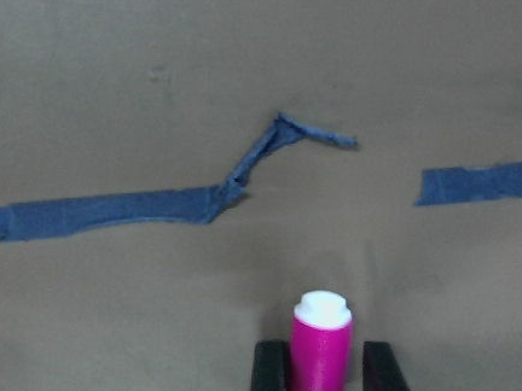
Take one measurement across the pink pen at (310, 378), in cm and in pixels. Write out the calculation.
Actual size: about 1.4 cm
Endpoints: (291, 377), (344, 381)
Size in the image = sqrt((344 - 291)^2 + (381 - 377)^2) = 53 px
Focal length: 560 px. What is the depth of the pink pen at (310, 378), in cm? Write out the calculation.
Depth = focal length * actual size / size in the image = 560 * 1.4 / 53 = 14.8 cm
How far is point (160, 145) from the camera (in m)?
0.147
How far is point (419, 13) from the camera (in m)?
0.149
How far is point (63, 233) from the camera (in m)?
0.148
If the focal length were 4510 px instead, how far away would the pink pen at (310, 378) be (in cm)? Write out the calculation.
Depth = focal length * actual size / size in the image = 4510 * 1.4 / 53 = 119.1 cm
